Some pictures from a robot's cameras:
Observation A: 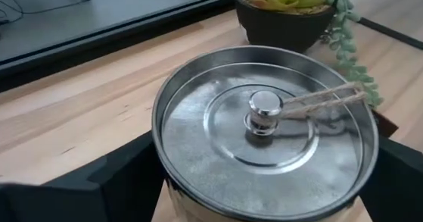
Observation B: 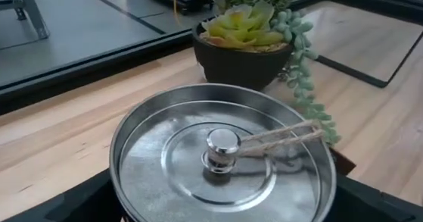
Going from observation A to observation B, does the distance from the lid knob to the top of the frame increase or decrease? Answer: increase
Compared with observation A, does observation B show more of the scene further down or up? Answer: up
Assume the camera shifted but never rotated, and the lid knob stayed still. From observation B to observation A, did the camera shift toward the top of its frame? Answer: no
